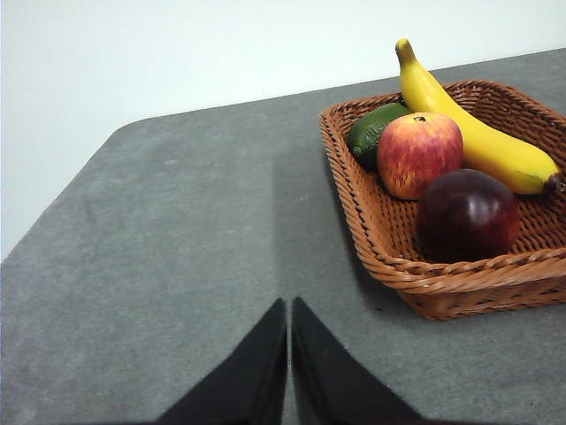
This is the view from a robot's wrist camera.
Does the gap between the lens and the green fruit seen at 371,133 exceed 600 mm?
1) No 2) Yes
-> 1
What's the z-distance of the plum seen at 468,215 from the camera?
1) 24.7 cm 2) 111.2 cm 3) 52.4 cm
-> 1
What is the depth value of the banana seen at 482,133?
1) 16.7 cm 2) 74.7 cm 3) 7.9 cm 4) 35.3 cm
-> 4
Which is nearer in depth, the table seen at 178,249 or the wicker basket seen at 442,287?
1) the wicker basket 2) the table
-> 1
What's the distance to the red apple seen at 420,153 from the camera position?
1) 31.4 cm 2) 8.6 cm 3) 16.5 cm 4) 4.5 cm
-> 1
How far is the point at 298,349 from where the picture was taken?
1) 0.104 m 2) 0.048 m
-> 1
